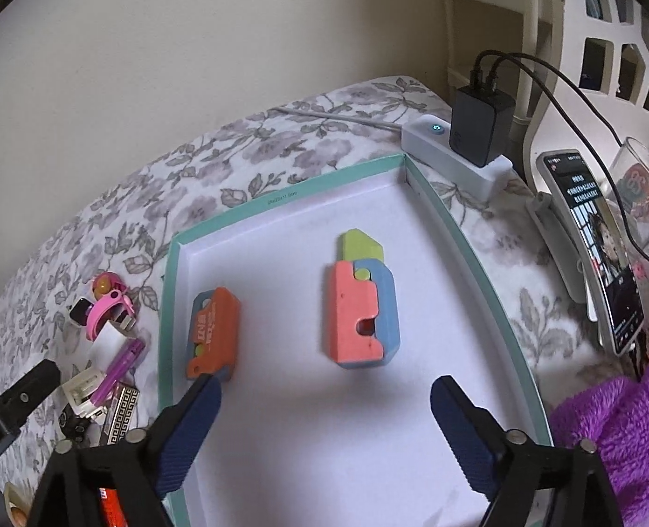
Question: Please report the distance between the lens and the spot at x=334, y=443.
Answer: 14.6 centimeters from the camera.

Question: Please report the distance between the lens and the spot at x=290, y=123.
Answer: 36.4 centimeters from the camera.

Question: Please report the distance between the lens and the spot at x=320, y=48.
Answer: 36.4 centimeters from the camera.

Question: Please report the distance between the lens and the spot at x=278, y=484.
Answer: 13.7 centimeters from the camera.

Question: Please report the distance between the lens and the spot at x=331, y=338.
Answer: 16.9 centimeters from the camera.

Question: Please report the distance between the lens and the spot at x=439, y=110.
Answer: 32.3 centimeters from the camera.

